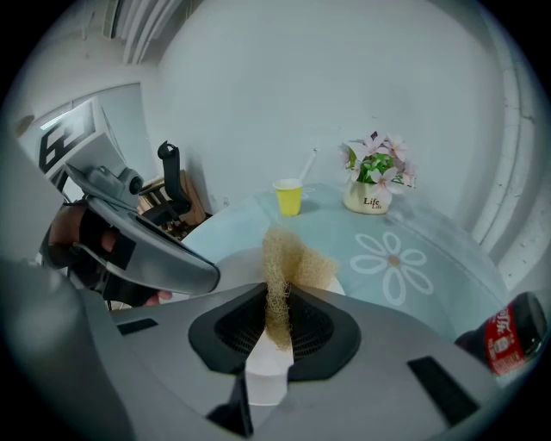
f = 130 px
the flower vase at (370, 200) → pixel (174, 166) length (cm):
155.5
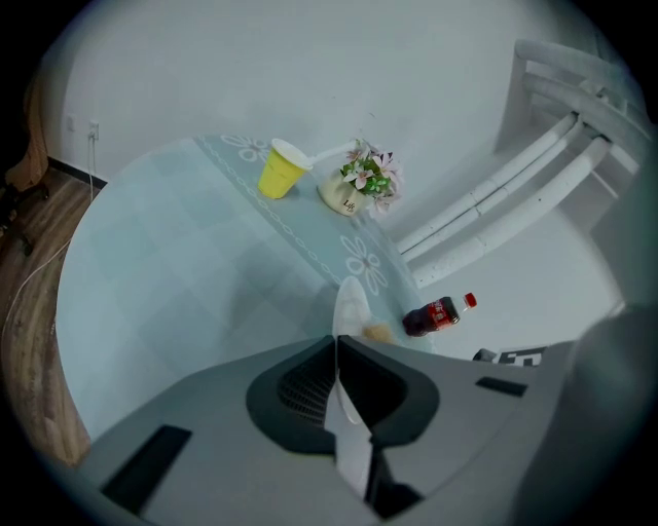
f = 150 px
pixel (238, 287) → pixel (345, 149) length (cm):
23.3
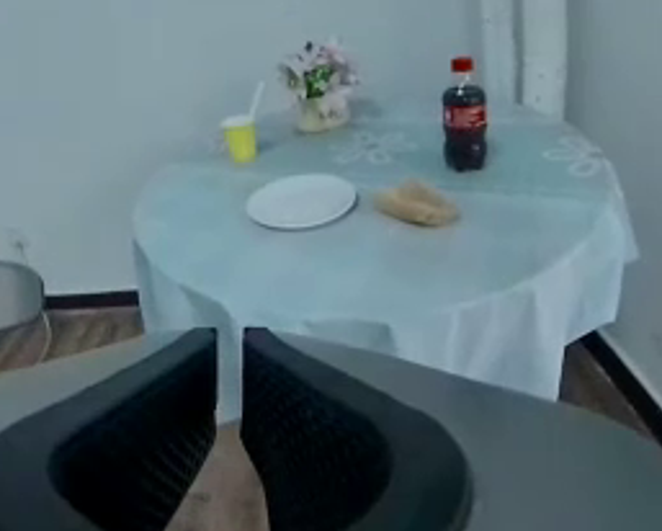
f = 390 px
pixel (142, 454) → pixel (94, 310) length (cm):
165.0
